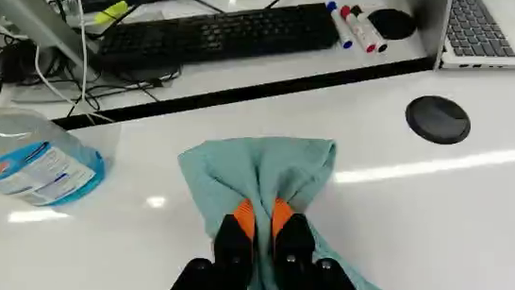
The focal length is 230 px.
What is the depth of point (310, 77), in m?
0.393
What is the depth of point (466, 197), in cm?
29.0
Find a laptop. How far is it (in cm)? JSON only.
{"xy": [475, 21], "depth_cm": 39.4}
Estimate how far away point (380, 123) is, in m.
0.347
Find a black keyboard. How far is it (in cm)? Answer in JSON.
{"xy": [172, 42], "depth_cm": 40.6}
